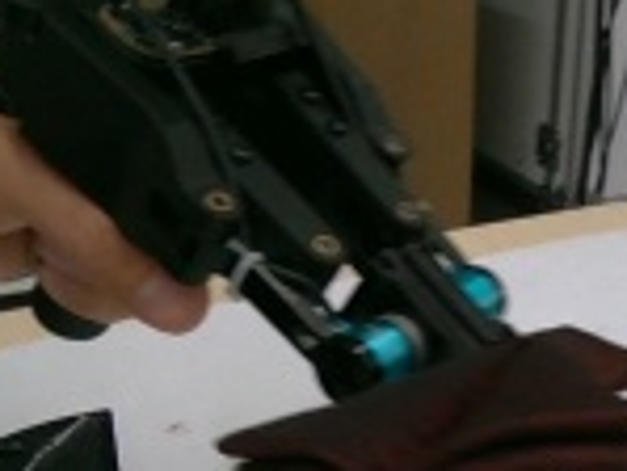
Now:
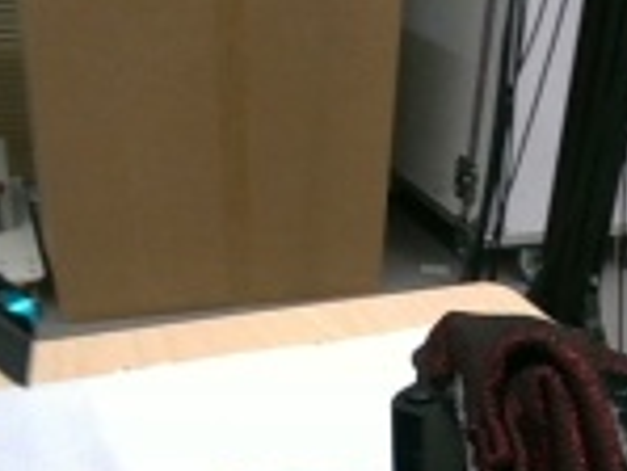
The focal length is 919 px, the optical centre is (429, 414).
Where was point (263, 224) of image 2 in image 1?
hidden
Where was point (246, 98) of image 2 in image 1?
hidden
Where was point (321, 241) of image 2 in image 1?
hidden
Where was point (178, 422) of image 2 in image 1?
hidden
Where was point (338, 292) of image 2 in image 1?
hidden
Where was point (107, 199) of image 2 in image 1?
hidden
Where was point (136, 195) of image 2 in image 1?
hidden
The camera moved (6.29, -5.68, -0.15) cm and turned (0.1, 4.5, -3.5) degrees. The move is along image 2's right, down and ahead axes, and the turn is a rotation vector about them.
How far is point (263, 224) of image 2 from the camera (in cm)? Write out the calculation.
Match in image 1: hidden, so can't triangulate
Estimated depth ≈ 210.1 cm
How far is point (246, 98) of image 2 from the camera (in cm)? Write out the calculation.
Match in image 1: hidden, so can't triangulate
Estimated depth ≈ 193.6 cm
